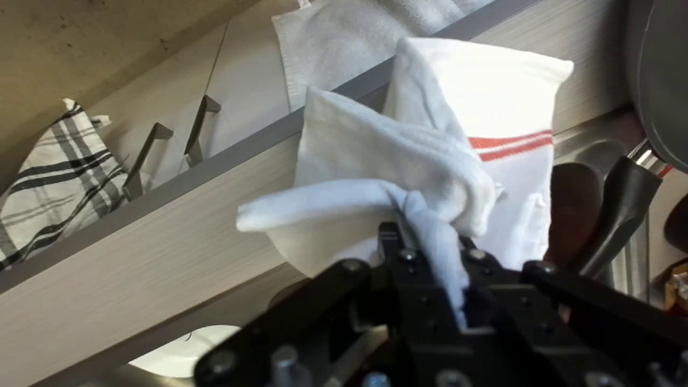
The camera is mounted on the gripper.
How much more remote from the camera is the spot at pixel (95,169) than the sink at (583,150), in m? Number only.
0.20
Checking: how far is the bench at (178,252) from my camera right now, in m? Number only.
0.35
Between the bench at (178,252) and the sink at (583,150), what's the distance, in m? Number only.
0.37
quick q: the spot at pixel (490,196) under 0.1 metres from the cam? True or false?
false
Find the distance between the spot at pixel (106,269) and the camera. I need it in m. Number only.
0.35
